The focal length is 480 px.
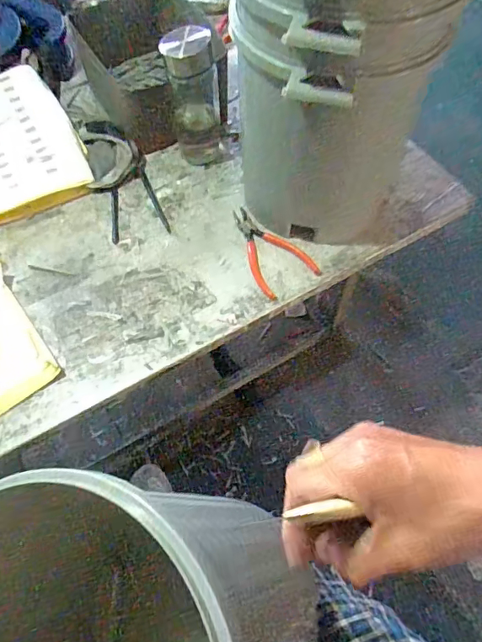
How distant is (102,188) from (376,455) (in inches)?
25.36

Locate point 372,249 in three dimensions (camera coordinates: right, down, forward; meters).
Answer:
(0.180, -0.099, 0.668)

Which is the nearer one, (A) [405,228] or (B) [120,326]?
(B) [120,326]

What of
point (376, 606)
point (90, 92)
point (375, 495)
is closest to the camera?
point (375, 495)

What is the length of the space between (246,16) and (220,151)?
11.62 inches

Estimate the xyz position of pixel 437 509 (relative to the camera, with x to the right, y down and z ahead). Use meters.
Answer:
(0.086, 0.083, 0.213)

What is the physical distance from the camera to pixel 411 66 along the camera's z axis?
0.50m

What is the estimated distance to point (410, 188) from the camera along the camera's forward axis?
0.74 metres

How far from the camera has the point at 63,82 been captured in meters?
0.91

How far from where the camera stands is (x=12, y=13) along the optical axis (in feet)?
2.79

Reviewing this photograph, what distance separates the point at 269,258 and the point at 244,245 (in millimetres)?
40

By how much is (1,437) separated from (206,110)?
52.2 centimetres

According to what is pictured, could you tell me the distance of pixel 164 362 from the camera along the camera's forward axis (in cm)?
59.4

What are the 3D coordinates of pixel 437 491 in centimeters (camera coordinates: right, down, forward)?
(8.6, 7.5, 21.3)

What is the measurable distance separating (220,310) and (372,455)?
0.42m

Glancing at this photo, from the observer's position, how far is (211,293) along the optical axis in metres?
0.65

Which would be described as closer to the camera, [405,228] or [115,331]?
[115,331]

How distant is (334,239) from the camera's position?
68.0 centimetres

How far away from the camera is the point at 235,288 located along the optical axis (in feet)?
2.12

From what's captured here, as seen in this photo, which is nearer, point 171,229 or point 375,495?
point 375,495

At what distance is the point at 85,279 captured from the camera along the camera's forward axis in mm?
657

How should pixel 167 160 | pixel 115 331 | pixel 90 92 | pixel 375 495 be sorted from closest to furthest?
pixel 375 495 → pixel 115 331 → pixel 167 160 → pixel 90 92

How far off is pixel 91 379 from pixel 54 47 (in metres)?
0.66
